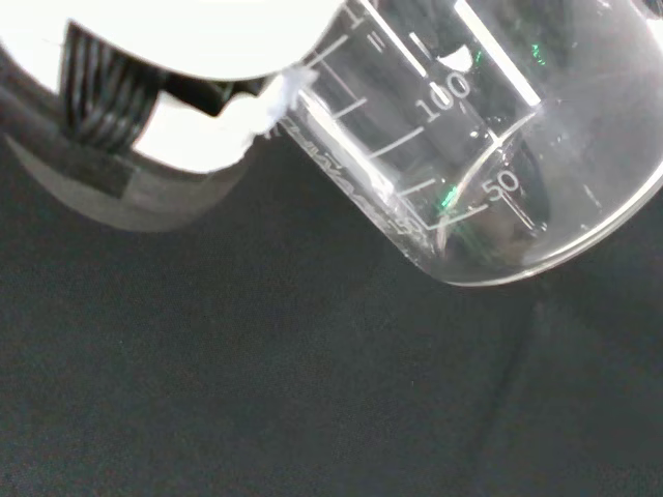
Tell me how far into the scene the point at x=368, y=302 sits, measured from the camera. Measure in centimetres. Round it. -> 27 cm
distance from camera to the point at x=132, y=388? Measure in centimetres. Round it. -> 23 cm
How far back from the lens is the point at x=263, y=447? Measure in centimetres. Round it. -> 25 cm
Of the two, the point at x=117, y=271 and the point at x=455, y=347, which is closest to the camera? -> the point at x=117, y=271
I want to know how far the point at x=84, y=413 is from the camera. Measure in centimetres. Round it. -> 22 cm
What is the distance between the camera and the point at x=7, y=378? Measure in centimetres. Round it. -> 21 cm
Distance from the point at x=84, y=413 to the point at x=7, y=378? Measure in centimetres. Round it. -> 3 cm
